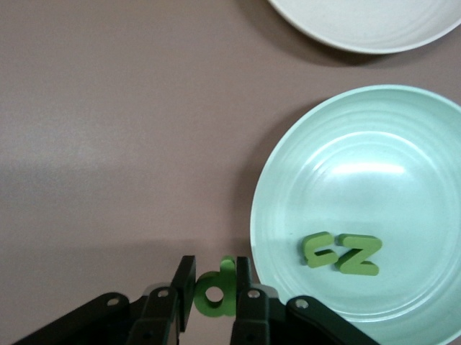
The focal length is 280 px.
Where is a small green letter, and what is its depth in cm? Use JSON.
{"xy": [312, 242], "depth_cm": 20.8}
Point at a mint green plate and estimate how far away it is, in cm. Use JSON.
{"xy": [367, 164], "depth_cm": 21.6}
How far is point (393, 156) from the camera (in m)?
0.218
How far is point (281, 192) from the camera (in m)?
0.207
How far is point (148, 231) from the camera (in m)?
0.210
